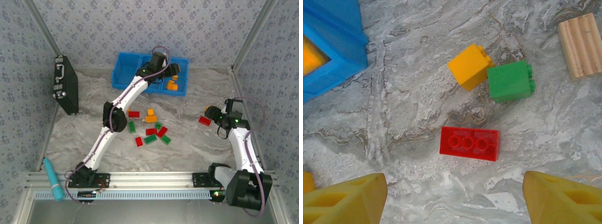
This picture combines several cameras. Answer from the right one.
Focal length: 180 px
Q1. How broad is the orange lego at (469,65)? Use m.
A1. 0.044 m

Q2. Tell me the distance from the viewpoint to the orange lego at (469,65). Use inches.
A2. 7.8 in

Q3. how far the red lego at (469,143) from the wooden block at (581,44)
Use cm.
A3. 14.9 cm

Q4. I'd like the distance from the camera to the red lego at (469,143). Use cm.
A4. 20.5 cm

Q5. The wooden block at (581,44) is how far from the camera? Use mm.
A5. 175 mm

